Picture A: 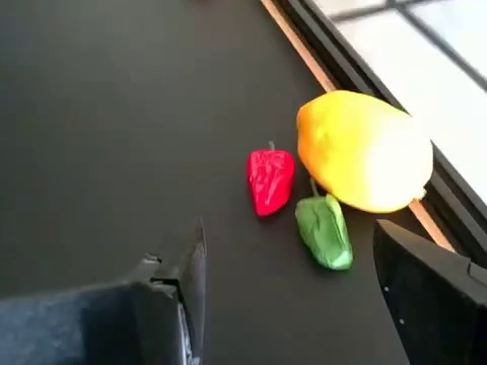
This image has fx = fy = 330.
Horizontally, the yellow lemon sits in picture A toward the right.
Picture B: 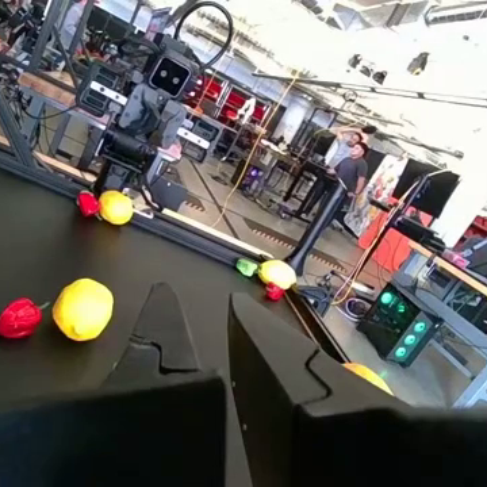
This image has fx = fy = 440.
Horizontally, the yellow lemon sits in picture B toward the left.
